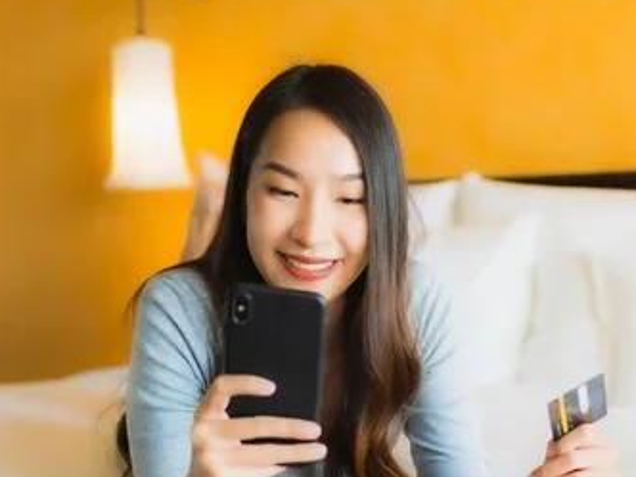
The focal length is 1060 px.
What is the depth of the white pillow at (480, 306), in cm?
208.2
